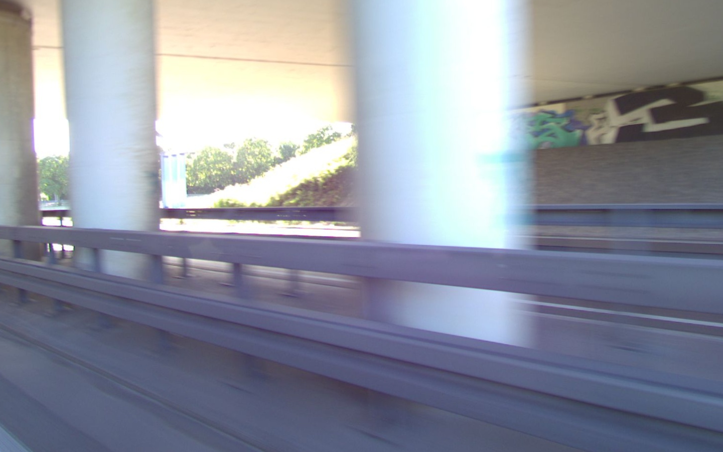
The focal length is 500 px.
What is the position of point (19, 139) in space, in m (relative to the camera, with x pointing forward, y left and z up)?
(9.88, 7.14, 1.75)

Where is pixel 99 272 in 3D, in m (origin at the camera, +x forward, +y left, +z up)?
(9.16, 4.97, -0.85)

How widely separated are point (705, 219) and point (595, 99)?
23.2 metres

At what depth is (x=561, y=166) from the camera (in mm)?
23720

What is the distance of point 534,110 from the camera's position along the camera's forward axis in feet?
87.2

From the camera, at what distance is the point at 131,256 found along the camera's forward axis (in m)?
6.60

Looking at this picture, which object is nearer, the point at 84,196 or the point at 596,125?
the point at 84,196

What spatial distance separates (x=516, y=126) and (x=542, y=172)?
4378mm

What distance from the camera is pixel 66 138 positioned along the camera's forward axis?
650cm

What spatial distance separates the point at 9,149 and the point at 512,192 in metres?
19.8

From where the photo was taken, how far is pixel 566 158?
2409 centimetres

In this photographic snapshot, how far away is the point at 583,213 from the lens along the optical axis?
20491mm

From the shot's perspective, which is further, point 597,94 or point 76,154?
point 597,94

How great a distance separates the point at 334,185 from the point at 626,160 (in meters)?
16.1

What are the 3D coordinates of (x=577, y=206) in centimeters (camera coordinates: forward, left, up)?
(2099, -881, 79)

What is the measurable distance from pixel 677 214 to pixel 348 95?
278 centimetres

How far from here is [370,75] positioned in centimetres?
333

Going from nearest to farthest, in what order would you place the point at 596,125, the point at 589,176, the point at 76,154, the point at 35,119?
the point at 76,154 < the point at 35,119 < the point at 589,176 < the point at 596,125

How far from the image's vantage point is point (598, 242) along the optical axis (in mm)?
2194

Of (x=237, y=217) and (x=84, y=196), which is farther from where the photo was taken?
(x=237, y=217)

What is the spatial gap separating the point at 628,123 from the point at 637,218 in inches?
899

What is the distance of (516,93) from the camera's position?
24029 mm

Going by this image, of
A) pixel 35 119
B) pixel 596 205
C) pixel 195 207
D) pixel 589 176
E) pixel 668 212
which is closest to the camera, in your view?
pixel 668 212
